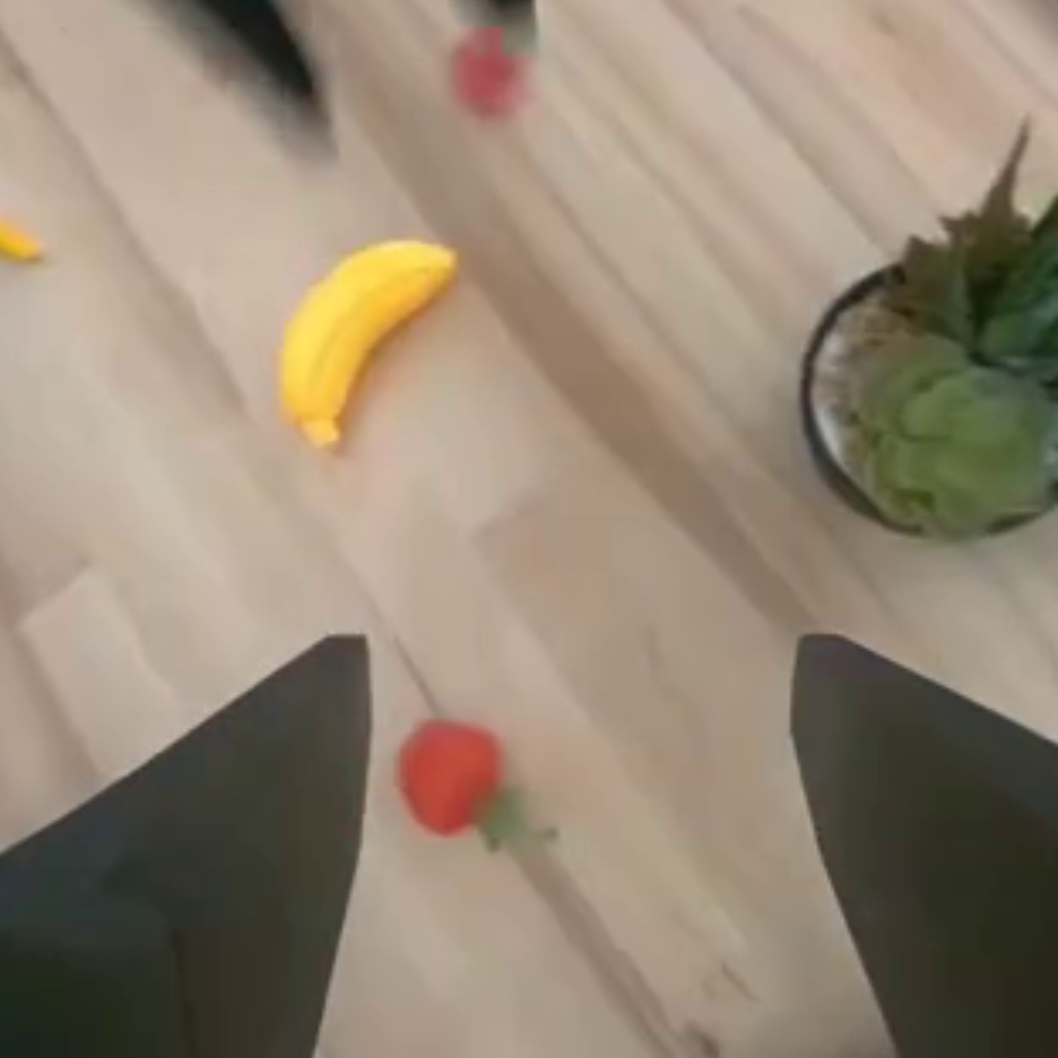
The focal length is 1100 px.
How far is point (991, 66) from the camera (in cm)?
46.5
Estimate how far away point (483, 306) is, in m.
0.472
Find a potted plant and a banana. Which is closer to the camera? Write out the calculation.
Potted plant: pixel (981, 374), depth ~ 36.0 cm
Banana: pixel (384, 283), depth ~ 45.2 cm
Compare the depths: 36.0 < 45.2
Closer: potted plant
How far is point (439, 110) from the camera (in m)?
0.495
